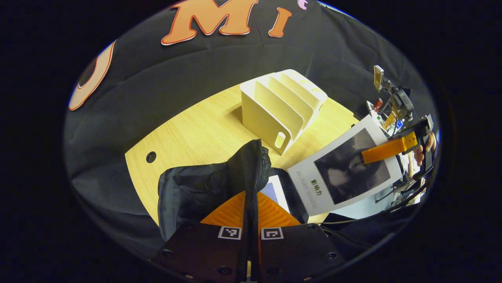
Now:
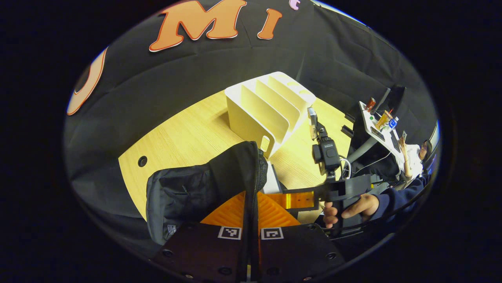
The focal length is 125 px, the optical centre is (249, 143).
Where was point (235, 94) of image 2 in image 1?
[250, 90]
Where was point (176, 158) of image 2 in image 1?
[187, 154]
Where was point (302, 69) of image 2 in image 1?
[310, 67]
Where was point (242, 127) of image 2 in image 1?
[256, 123]
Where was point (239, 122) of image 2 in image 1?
[253, 118]
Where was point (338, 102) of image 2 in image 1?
[346, 101]
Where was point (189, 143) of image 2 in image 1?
[200, 138]
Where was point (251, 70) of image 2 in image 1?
[262, 67]
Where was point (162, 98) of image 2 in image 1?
[172, 93]
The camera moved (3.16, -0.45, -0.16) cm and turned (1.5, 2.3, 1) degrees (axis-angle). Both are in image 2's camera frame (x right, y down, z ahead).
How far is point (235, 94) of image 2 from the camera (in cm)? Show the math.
Match in image 1: (250, 90)
Lens distortion: too large to triangulate
Estimated depth: about 42.5 cm
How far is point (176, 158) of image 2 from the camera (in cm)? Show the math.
Match in image 1: (187, 154)
Lens distortion: too large to triangulate
Estimated depth: about 41.5 cm
